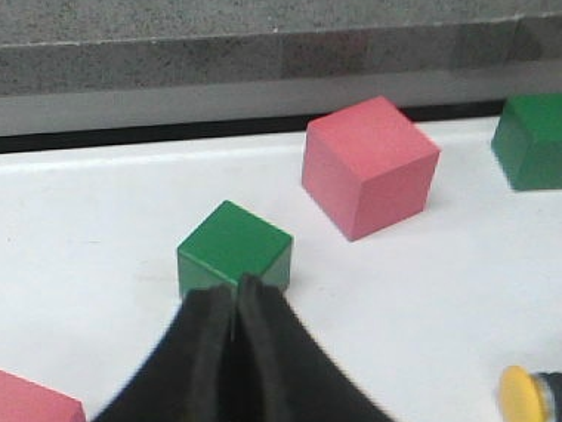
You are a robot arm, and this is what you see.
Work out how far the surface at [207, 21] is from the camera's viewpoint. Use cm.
45.8 centimeters
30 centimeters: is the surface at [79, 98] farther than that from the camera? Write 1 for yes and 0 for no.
1
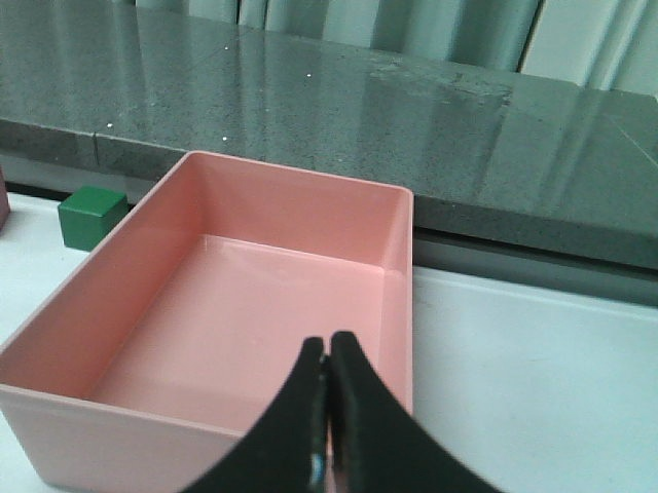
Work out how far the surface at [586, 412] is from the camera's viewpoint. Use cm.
42.3 centimeters
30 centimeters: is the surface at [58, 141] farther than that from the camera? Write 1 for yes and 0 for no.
1
